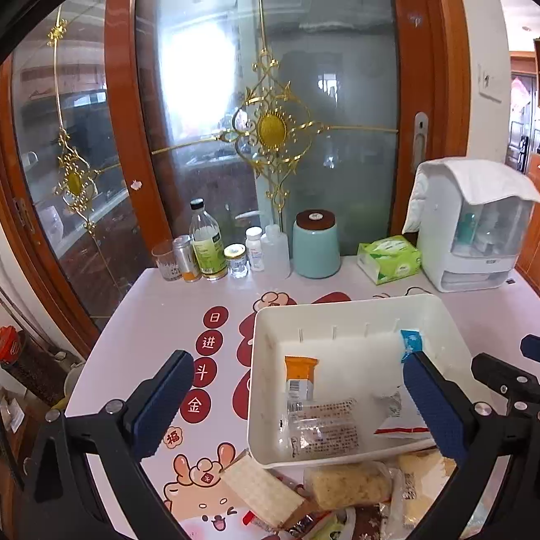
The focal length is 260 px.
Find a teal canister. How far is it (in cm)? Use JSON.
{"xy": [316, 243], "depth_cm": 53.9}
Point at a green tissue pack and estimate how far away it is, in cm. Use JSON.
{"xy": [389, 257], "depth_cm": 54.2}
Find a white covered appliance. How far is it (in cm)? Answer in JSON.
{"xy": [472, 228], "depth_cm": 44.0}
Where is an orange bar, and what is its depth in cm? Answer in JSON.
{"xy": [300, 371], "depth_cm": 38.7}
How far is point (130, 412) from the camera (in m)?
0.061
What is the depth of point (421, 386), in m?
0.088
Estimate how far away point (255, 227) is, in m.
0.599
